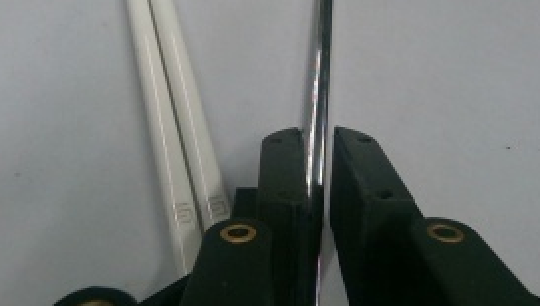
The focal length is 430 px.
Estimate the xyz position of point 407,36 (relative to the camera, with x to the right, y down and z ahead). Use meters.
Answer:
(0.047, -0.039, 0.144)

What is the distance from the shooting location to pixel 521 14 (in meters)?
0.156

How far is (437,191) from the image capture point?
0.121 m

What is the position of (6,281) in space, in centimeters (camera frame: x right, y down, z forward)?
(-5.9, 2.9, 9.8)

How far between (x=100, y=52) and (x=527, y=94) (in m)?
0.136

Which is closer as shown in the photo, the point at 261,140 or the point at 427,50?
the point at 261,140

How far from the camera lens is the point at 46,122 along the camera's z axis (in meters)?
0.115

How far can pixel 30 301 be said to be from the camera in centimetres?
9.7

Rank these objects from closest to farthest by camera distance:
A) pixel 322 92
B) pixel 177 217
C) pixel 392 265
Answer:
pixel 392 265 → pixel 177 217 → pixel 322 92

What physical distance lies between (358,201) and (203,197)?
46mm

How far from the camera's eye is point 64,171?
0.110 m

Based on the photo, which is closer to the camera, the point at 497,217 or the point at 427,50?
the point at 497,217

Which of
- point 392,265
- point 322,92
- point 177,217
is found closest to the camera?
point 392,265

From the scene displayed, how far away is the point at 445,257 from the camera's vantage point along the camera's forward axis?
0.063 m

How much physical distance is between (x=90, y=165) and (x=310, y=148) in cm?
5.7

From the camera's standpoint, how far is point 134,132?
11.7cm

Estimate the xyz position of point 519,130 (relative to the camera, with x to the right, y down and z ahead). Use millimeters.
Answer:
(78, -7, 134)

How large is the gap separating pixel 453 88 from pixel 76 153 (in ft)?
0.375

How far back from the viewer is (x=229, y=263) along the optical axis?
6.3 centimetres

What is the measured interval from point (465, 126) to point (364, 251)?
0.076 m

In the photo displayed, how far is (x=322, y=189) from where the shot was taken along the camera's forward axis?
98 millimetres

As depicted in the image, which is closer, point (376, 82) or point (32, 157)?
point (32, 157)

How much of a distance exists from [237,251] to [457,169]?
3.34 inches
